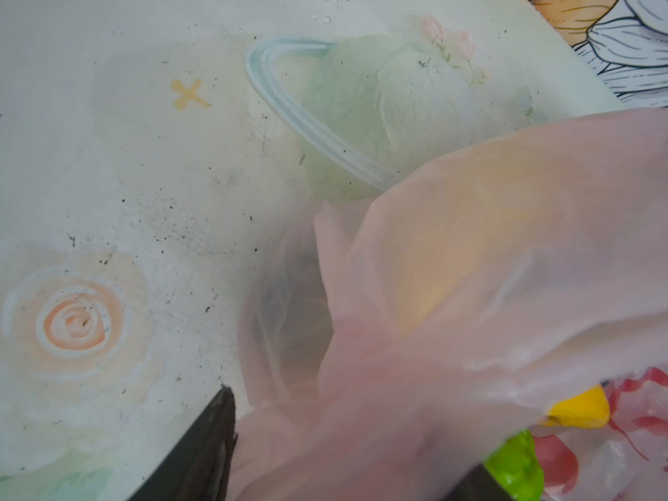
Given 600 millimeters, is the point at <468, 92> nearer the camera than that?
A) No B) Yes
B) Yes
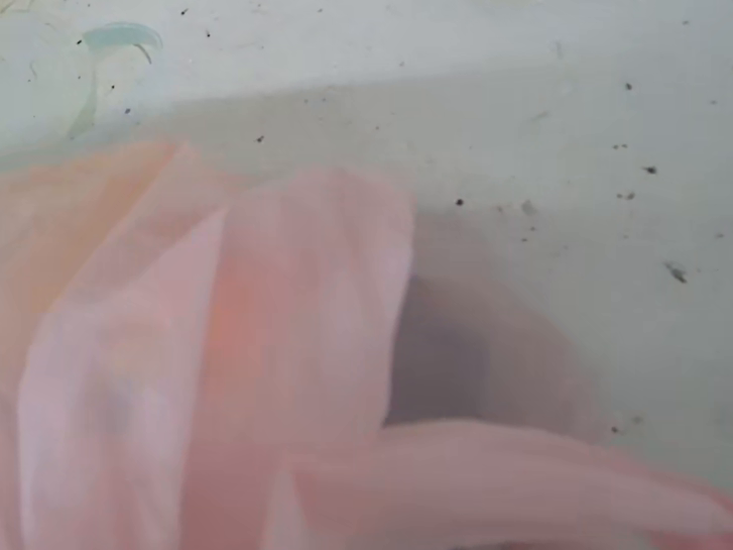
Given 100 millimeters, is the point at <464, 236> nearer the camera than that?
A) No B) Yes
A) No
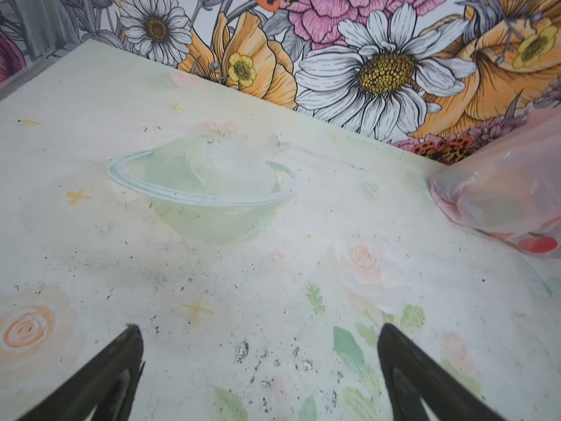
Given 1100 millimeters, is the point at <523, 201> nearer the camera than that?
A) Yes B) No
A) Yes
